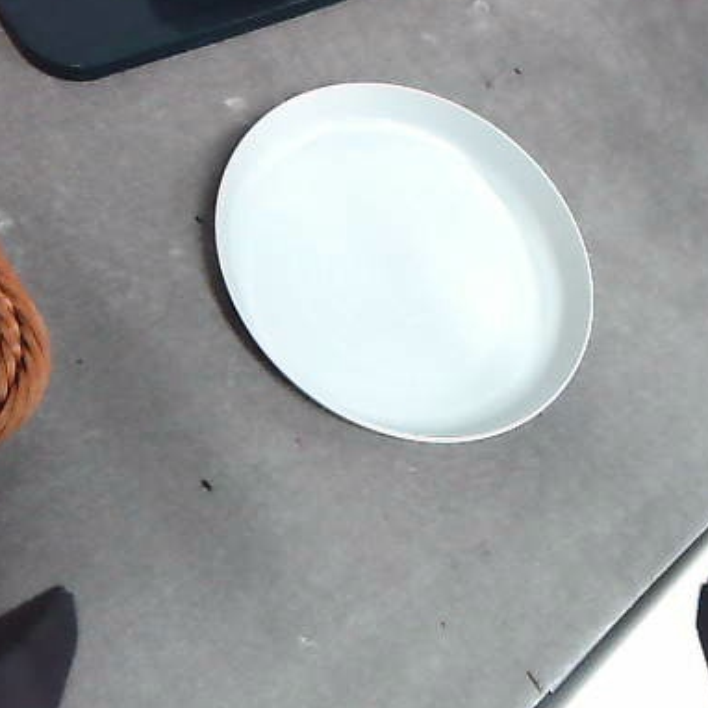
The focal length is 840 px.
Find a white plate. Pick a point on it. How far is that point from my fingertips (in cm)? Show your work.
Where the fingertips would meet: at (396, 605), depth ≈ 12.3 cm
White plate: at (406, 267), depth ≈ 40.5 cm
Forward = object depth - fingertip depth = 40.5 - 12.3 = 28.2 cm
Right of the fingertips ≈ 0.7 cm
Down from the fingertips ≈ -9.5 cm
Total distance = sqrt(forward^2 + right^2 + down^2) = sqrt(28.2^2 + 0.7^2 + (-9.5)^2) = 29.8 cm
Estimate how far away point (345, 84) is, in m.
0.411
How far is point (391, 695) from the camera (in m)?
0.334
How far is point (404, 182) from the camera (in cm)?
42.2
